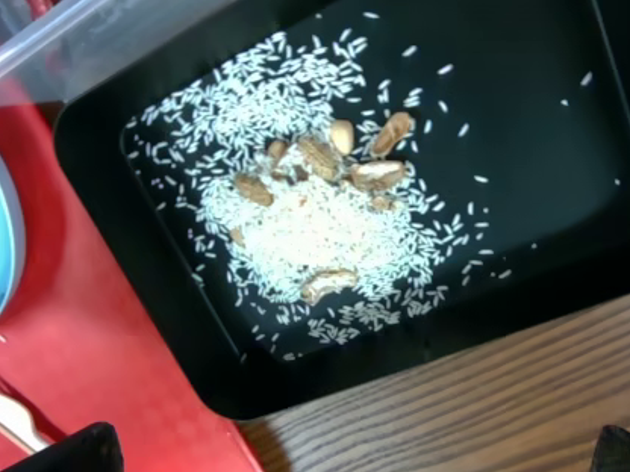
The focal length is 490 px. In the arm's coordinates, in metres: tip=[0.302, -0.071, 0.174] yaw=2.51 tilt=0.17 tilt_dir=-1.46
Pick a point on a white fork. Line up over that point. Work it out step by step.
White fork: at (5, 410)
Where the gripper would land: (396, 233)
Gap right in the image ≈ -0.269 m
Gap up in the image ≈ -0.136 m
Image right, in the arm's axes = (cos(yaw), sin(yaw)) = (cos(2.51), sin(2.51)) = (-0.807, 0.590)
Image up, in the arm's axes = (-sin(yaw), cos(yaw)) = (-0.590, -0.807)
Move = gap right × image right + gap up × image up = -0.269 × (-0.807, 0.590) + (-0.136) × (-0.590, -0.807) = (0.297, -0.049) m
Goal = tip + move = (0.302, -0.071) + (0.297, -0.049) = (0.599, -0.120) m
Length of the move = √(0.297² + (-0.049)²) = 0.301 m
Lined up to begin with (within 0.02 m)? 0.301 ≥ 0.02, so no
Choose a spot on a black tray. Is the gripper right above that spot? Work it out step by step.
Black tray: at (600, 195)
Where the gripper would land: (396, 233)
Gap right in the image ≈ 0.102 m
Gap up in the image ≈ 0.023 m
Image right, in the arm's axes = (cos(yaw), sin(yaw)) = (cos(2.51), sin(2.51)) = (-0.807, 0.590)
Image up, in the arm's axes = (-sin(yaw), cos(yaw)) = (-0.590, -0.807)
Move = gap right × image right + gap up × image up = 0.102 × (-0.807, 0.590) + 0.023 × (-0.590, -0.807) = (-0.096, 0.042) m
Goal = tip + move = (0.302, -0.071) + (-0.096, 0.042) = (0.206, -0.029) m
Length of the move = √((-0.096)² + 0.042²) = 0.105 m
Lined up (within 0.02 m)? 0.105 ≥ 0.02, so no
